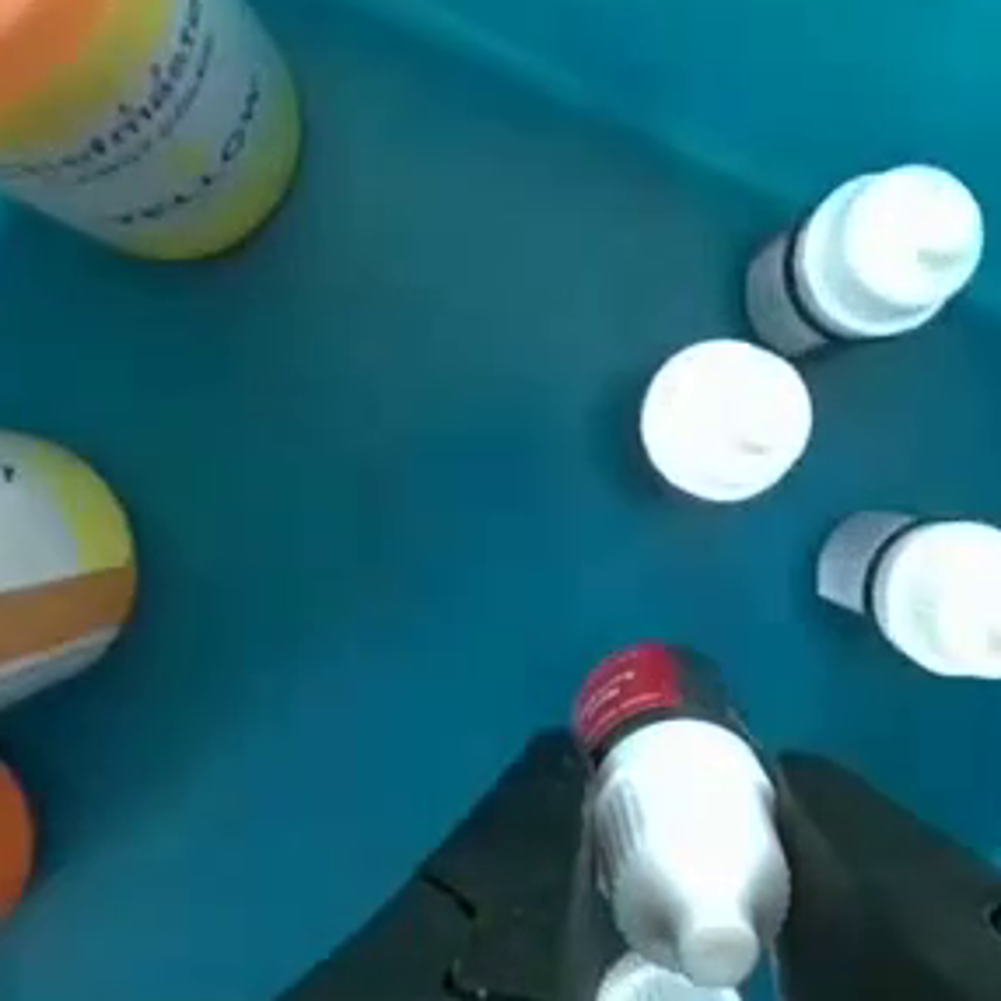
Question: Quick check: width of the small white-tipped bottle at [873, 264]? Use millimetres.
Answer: 17 millimetres

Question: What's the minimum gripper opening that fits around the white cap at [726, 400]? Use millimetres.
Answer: 18 millimetres

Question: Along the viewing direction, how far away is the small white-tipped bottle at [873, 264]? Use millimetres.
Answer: 119 millimetres

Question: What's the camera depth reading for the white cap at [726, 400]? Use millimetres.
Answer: 121 millimetres

